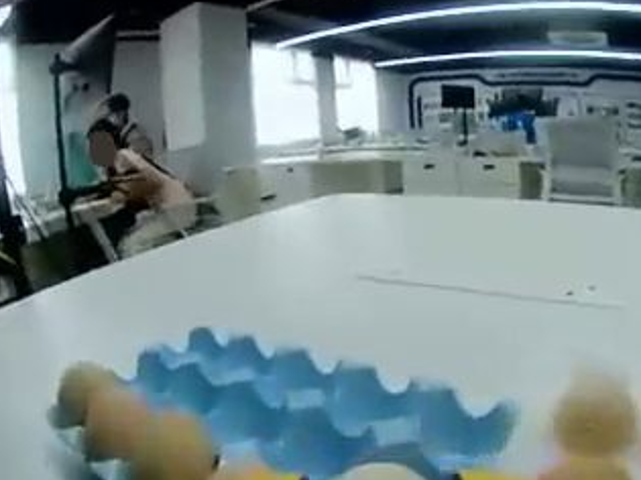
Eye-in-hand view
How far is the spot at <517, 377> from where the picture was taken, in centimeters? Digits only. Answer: 25.1
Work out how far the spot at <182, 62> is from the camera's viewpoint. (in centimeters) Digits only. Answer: 412.6
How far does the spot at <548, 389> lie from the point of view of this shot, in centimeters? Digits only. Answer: 23.1
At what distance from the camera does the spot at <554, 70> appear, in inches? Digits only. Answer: 210.3
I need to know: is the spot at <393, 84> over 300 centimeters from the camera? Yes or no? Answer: yes
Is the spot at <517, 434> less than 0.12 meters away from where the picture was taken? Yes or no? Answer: no
